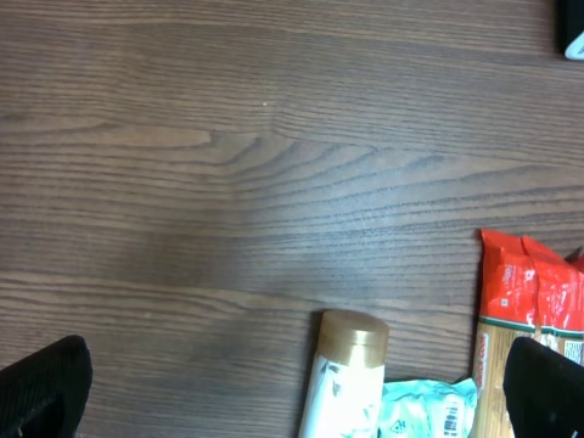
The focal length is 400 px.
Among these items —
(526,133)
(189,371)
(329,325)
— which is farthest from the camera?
(526,133)

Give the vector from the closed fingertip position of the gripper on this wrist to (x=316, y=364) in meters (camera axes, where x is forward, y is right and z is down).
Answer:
(0.179, 0.018, 0.067)

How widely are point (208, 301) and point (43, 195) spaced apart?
0.153m

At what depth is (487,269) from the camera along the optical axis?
301 mm

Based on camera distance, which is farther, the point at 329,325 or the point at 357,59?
the point at 357,59

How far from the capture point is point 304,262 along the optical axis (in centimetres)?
30.9

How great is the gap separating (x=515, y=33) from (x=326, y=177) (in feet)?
0.657

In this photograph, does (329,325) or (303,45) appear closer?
(329,325)

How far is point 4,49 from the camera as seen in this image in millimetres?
311

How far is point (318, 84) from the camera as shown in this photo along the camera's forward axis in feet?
1.043

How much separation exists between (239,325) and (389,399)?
0.123m

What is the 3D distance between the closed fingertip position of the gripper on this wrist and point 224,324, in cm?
22.0

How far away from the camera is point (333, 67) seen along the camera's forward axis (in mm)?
319

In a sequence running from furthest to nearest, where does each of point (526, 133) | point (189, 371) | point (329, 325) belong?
point (526, 133), point (189, 371), point (329, 325)

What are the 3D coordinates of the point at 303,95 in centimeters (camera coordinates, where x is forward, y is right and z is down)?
(31.7, 0.9, -9.9)

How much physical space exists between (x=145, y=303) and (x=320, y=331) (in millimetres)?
135

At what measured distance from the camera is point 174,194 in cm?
30.8

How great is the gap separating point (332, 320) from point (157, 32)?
0.263 metres

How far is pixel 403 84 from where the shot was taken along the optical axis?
32.0 centimetres

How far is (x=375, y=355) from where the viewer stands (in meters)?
0.260

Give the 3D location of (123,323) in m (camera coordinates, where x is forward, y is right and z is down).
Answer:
(0.301, -0.129, 0.080)

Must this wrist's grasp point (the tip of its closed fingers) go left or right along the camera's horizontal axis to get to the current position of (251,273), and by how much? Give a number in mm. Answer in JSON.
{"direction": "left", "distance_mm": 31}

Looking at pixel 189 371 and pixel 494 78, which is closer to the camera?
pixel 189 371

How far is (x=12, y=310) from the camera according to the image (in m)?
0.299

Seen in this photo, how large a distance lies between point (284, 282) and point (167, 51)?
0.677ft

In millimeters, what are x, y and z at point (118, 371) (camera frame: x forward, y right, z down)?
(299, -132, 116)

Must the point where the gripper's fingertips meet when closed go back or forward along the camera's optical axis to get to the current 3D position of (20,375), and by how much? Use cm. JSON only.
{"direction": "back", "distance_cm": 2.3}
